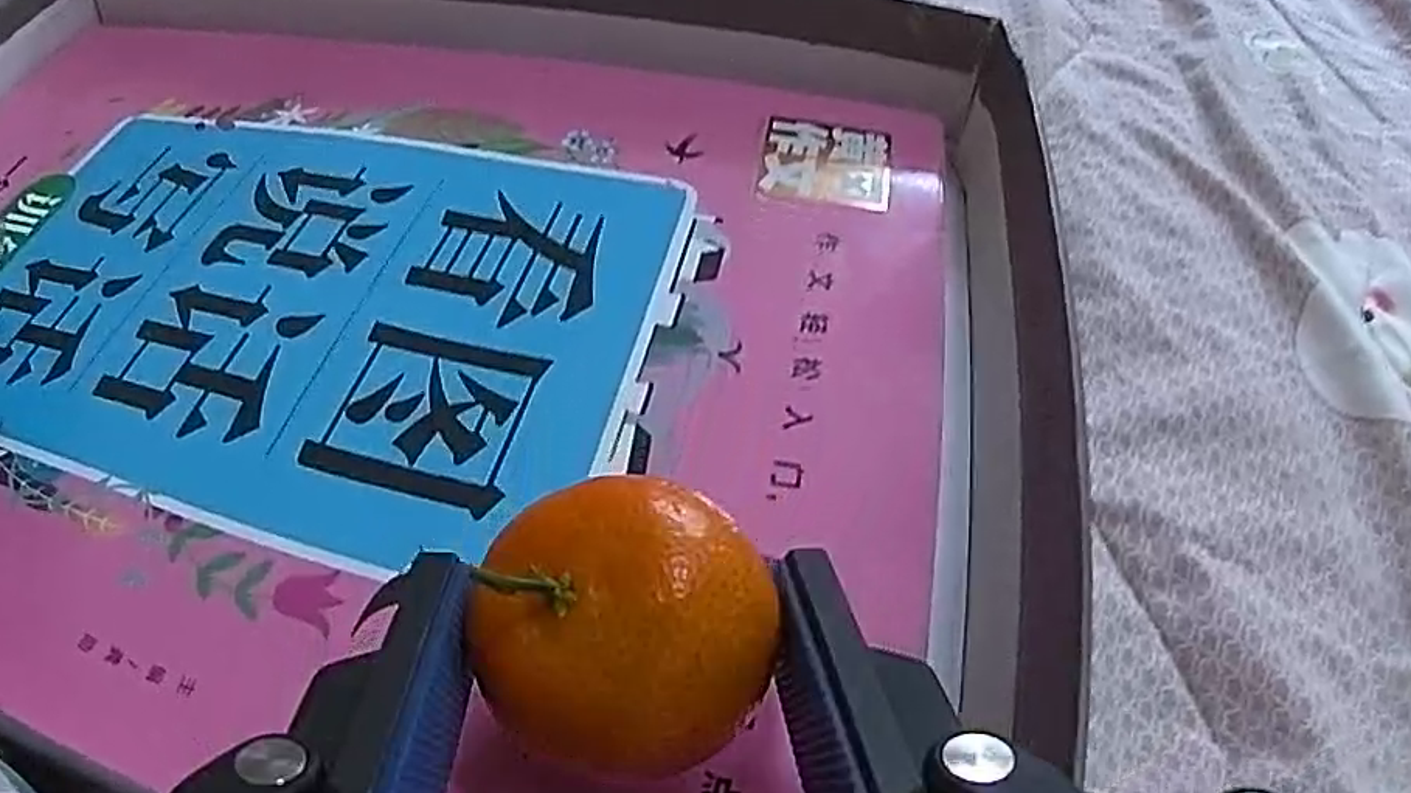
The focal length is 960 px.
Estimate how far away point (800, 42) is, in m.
0.244
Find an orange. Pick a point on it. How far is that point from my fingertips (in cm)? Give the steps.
Where the fingertips would meet: pixel (635, 595), depth: about 12.9 cm
Orange: pixel (627, 619), depth: about 9.9 cm
Forward = object depth - fingertip depth = 9.9 - 12.9 = -3.0 cm
Right of the fingertips: about -0.1 cm
Down from the fingertips: about -0.6 cm
Distance = sqrt(forward^2 + right^2 + down^2) = sqrt((-3.0)^2 + (-0.1)^2 + (-0.6)^2) = 3.1 cm
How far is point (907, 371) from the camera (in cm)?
17.8
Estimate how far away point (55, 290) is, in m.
0.193
